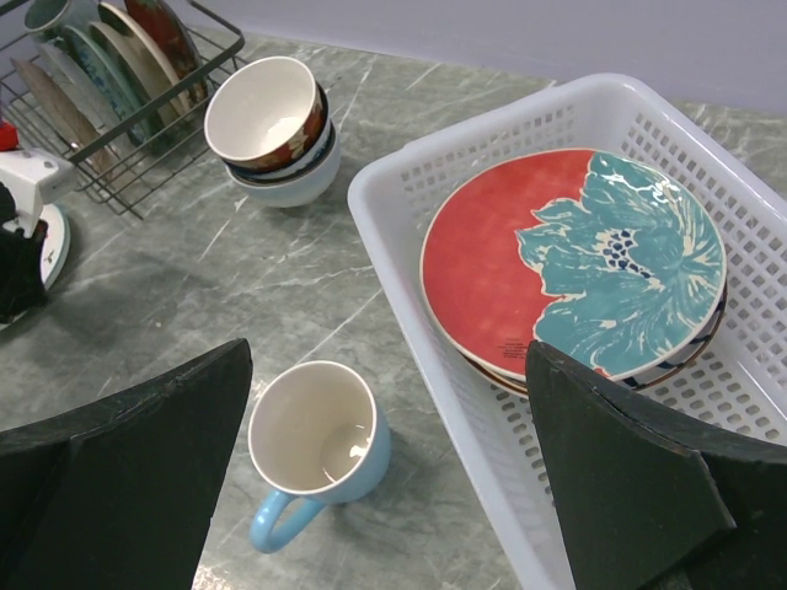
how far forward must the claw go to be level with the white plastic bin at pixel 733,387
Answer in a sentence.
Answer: The forward distance from the fingertips along the tool axis to the white plastic bin at pixel 733,387 is 3.8 in.
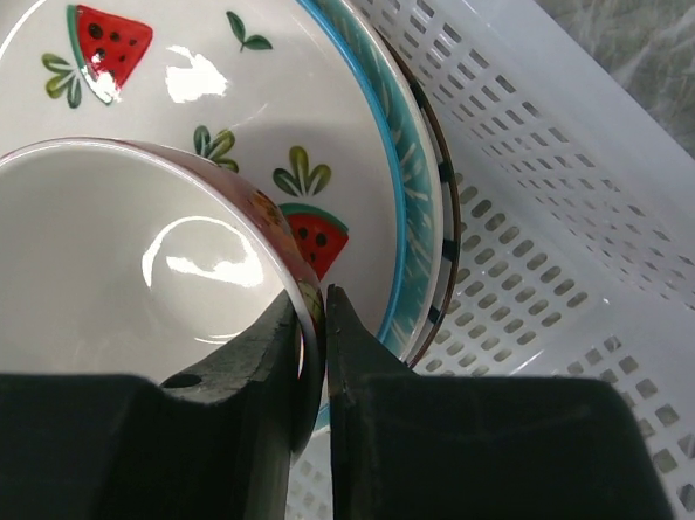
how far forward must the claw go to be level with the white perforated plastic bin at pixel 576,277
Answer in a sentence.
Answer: The forward distance from the fingertips along the tool axis to the white perforated plastic bin at pixel 576,277 is 1.9 in.
